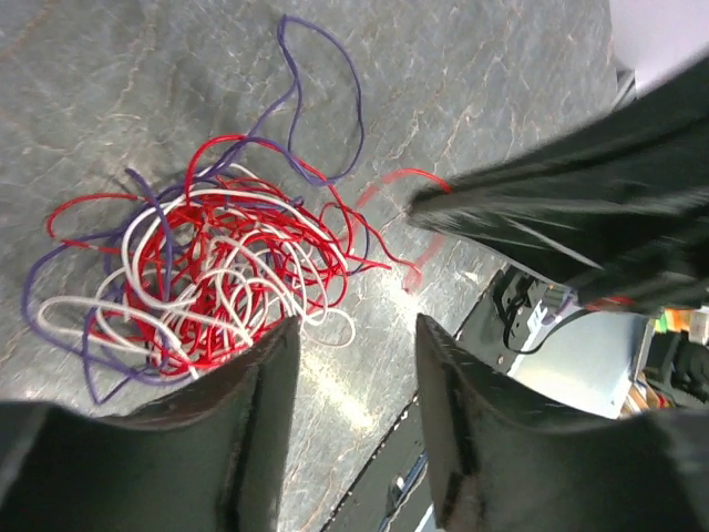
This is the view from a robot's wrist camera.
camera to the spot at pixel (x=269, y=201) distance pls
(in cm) 21.2 cm
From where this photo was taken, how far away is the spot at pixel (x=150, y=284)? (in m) 0.200 m
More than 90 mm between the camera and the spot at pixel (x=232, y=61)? yes
